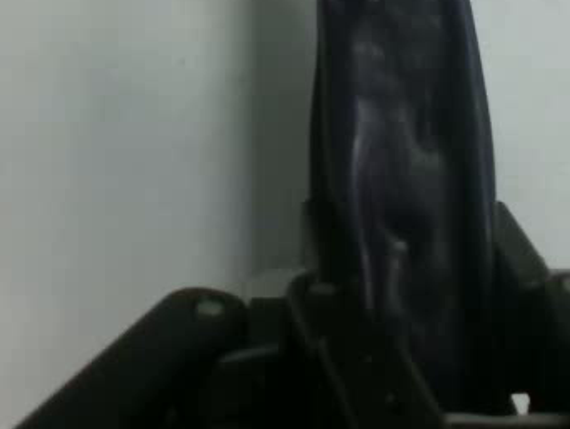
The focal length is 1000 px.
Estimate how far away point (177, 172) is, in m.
0.237
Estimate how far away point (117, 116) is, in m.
0.240
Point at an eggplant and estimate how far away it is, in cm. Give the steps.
Pixel: (402, 134)
Endpoints: (318, 51), (477, 46)
Span in the image = sqrt((477 - 318)**2 + (51 - 46)**2) = 159 px
Actual span ~ 2.6 cm
Depth = focal length * actual span / span in the image = 1000 * 2.6 / 159 = 16.4 cm
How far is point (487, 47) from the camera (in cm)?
25.0
